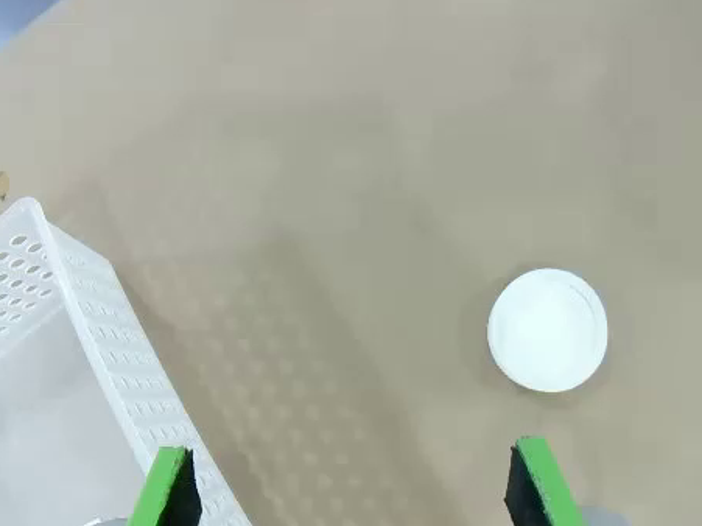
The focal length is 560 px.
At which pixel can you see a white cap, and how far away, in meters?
[545, 329], 0.241 meters

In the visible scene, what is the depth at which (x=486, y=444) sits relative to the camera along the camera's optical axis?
24.1 centimetres

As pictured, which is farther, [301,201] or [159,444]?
[301,201]

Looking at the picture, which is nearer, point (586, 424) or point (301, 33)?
point (586, 424)

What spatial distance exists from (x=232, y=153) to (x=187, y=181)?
0.027m

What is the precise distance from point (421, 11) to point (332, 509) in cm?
25.9

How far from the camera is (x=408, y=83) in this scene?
0.912 feet

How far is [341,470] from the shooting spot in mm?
247

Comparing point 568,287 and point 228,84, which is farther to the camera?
point 228,84

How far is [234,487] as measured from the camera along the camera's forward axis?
9.84 inches

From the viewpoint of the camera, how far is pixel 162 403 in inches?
9.45

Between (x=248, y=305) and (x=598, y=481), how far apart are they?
18.6 cm

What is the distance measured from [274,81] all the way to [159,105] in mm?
65

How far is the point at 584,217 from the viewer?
256 mm

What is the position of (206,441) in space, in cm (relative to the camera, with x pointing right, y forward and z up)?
(-7.0, 25.6, -8.5)

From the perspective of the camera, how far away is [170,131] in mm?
287

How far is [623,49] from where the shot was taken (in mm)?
271

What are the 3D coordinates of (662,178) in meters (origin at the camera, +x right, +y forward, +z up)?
(0.158, 0.255, 0.045)
